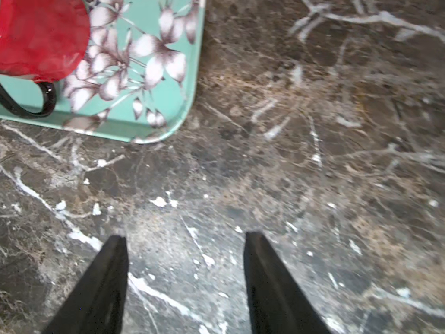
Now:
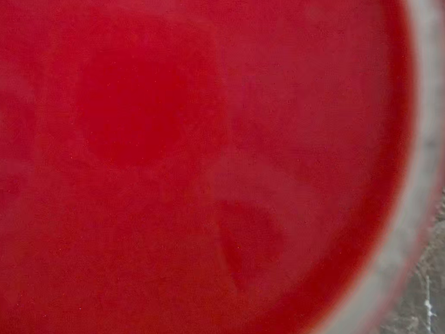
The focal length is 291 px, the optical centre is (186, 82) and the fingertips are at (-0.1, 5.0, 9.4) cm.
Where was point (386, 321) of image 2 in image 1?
[282, 145]
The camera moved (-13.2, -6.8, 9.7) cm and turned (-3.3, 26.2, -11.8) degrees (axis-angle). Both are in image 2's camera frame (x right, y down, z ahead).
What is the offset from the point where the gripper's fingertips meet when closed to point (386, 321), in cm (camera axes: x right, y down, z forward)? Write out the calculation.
In image 1: (282, 145)
Lens distortion: small
Without the rotation = (282, 145) rotated by (3.3, -26.2, 11.8) degrees = (133, 130)
Parallax in x = 133 - 386 = -253 px
Pixels from centre = 133 - 186 = -53 px
Depth = (focal length × move right - pixels from centre × move ahead) / parallax = (291 × (-13.2) - (-53) × 9.7) / (-253) = (-3841.2 - (-514.1)) / (-253) = -3327.1 / (-253) = 13.2 cm
Right of the camera ≈ 9.1 cm
Down from the camera ≈ 10.2 cm
From the fingertips = (right, down, depth) - fingertips = (9.1, 10.2, 13.2) - (-0.1, 5.0, 9.4) = (9.2, 5.2, 3.8) cm
If I closed now, would that point be between the fingertips? no
